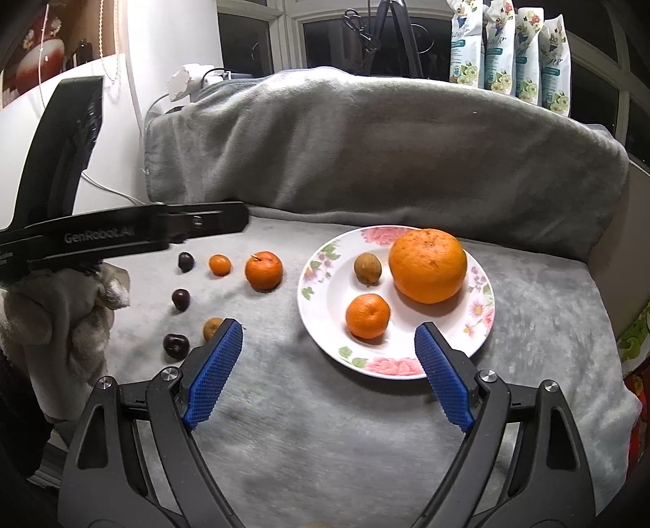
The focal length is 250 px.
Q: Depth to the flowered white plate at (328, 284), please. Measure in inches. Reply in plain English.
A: Close to 9.4 inches.
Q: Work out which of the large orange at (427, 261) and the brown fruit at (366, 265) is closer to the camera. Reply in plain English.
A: That's the large orange.
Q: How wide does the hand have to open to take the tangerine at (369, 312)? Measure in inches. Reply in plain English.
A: About 1.4 inches.
